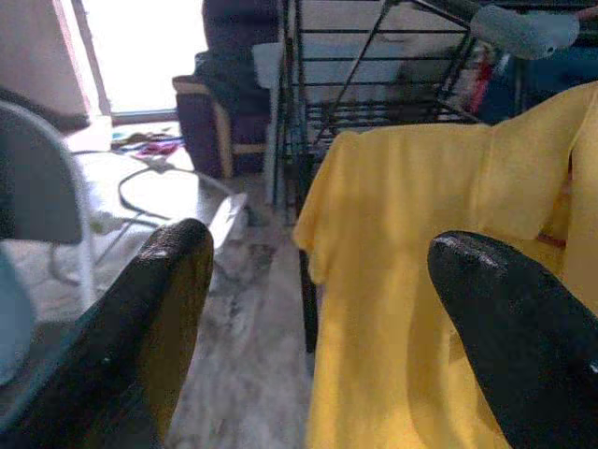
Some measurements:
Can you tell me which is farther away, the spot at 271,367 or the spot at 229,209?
spot at 229,209

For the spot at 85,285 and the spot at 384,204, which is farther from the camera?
spot at 85,285

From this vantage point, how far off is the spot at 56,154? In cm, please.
49.8

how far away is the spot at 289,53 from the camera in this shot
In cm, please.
86.2

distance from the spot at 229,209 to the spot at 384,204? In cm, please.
90.5

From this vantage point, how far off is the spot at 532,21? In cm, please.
26.6

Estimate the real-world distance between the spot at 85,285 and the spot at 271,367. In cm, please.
60.1

